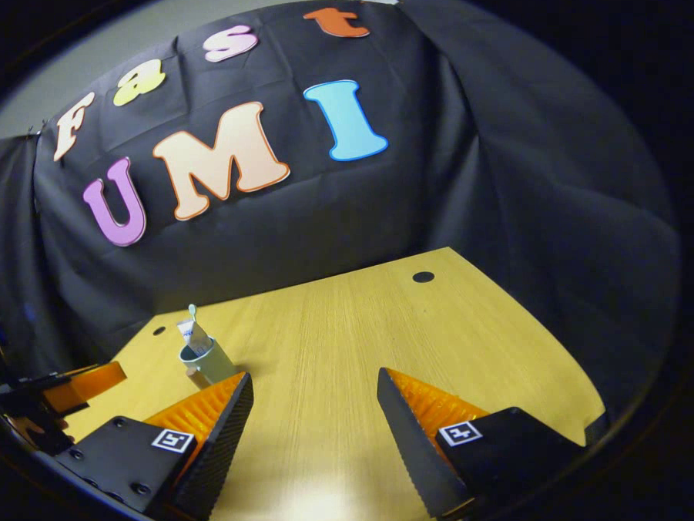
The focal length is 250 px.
Find the distance between the cup @ (x=209, y=361) and the camera. (in meters) Just the number.
0.327

Straight-line distance, the spot at pixel (x=344, y=159) to the spot at pixel (x=366, y=445)? (in meters) Just the number.
0.692

What's the range from the camera to the spot at pixel (x=290, y=284)? (in meters) Just the number.
0.735

Can you tell me whether the spot at pixel (x=240, y=280) or the spot at pixel (x=156, y=431) is closer to the camera?
spot at pixel (x=156, y=431)

